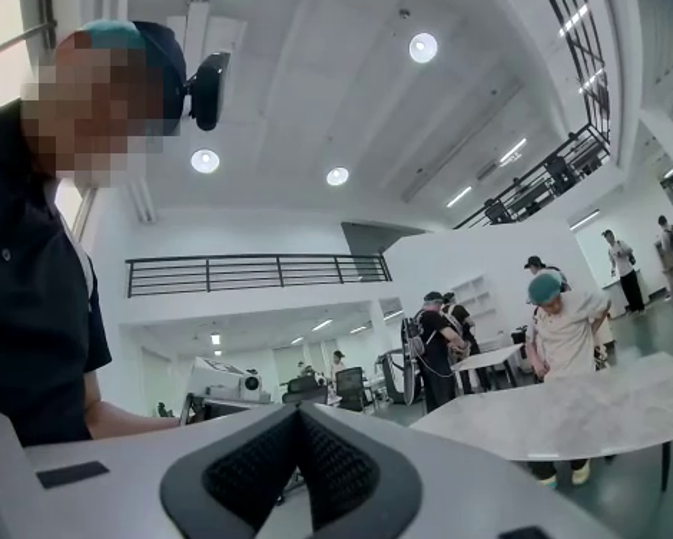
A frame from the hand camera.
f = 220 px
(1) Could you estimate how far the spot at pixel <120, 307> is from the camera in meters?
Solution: 2.59 m
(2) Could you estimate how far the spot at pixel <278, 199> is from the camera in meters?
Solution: 5.56 m
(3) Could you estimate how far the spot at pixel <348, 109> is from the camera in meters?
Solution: 4.10 m
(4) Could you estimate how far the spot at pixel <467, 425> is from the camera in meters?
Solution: 0.73 m
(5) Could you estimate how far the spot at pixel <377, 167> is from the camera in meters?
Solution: 5.74 m
